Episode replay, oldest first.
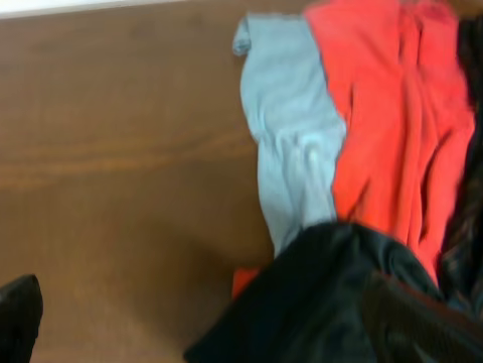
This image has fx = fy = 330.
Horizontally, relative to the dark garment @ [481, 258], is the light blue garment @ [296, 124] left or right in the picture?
Left

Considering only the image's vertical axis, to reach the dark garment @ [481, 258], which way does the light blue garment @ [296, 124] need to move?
Down

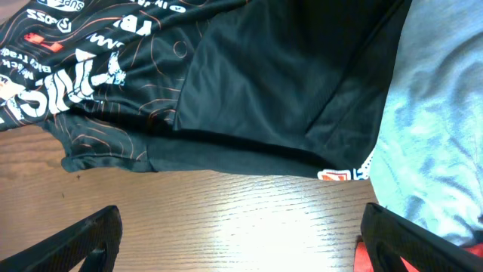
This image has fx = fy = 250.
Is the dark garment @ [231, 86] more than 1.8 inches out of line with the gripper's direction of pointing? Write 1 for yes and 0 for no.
0

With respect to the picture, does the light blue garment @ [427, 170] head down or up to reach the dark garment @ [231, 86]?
Up

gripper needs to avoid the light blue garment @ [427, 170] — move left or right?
Left

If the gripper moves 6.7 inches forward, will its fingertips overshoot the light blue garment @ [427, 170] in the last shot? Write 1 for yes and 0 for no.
1

